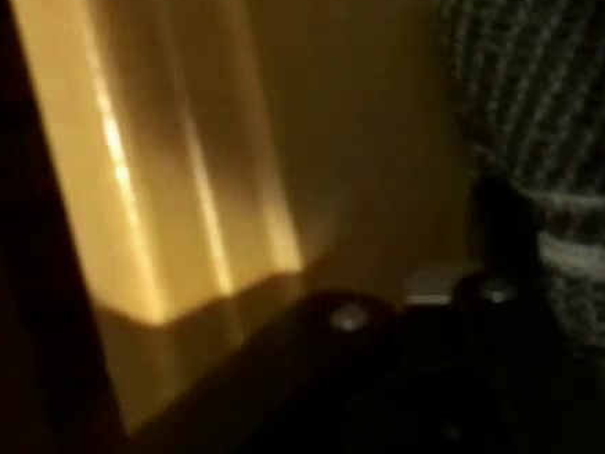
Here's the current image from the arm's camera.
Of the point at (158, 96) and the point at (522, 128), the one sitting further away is the point at (522, 128).
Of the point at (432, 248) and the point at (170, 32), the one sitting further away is the point at (432, 248).
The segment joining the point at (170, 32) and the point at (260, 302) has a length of 3.5 cm.
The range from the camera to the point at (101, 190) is 11.7 cm.
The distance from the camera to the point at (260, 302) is 12.7 cm.
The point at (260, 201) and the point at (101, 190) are 1.9 cm apart.
